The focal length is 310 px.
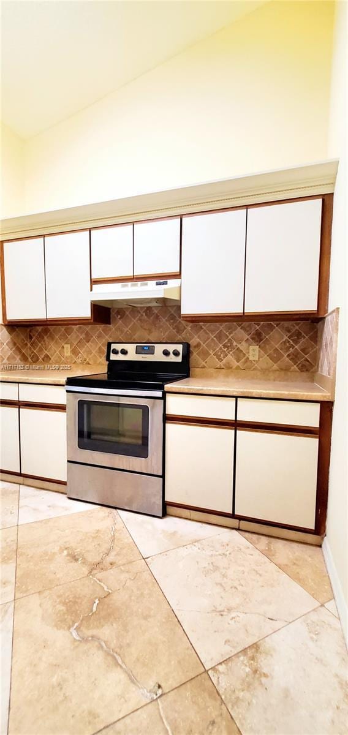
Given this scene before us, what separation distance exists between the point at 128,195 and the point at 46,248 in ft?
3.04

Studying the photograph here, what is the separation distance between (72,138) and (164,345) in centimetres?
210

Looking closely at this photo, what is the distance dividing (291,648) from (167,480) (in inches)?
41.1

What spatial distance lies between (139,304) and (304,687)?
2.37 metres

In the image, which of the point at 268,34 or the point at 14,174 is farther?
the point at 14,174

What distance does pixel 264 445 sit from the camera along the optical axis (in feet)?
5.87

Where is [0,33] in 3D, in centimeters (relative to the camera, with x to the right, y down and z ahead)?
(-119, -229, 215)

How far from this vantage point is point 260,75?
217cm

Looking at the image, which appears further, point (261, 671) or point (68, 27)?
point (68, 27)

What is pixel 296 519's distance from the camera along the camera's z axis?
1.75 m

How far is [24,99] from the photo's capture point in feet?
8.66

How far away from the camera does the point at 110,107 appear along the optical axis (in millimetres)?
2639

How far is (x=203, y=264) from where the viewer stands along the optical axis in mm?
2129

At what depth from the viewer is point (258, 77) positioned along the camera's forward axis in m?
2.17

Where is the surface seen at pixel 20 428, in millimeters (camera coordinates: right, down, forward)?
(-1217, 483, 2477)

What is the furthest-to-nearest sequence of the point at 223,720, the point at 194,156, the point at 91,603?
the point at 194,156
the point at 91,603
the point at 223,720

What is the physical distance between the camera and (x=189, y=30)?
221 cm

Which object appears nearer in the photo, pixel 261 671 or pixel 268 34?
pixel 261 671

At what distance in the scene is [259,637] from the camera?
1.17 m

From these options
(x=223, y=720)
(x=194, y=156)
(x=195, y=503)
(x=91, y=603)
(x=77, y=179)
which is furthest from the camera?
(x=77, y=179)

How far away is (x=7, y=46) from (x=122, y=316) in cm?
205

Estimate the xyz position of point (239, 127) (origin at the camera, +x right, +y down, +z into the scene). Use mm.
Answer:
(475, -1734, 2252)

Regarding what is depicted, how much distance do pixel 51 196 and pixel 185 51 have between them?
158 cm
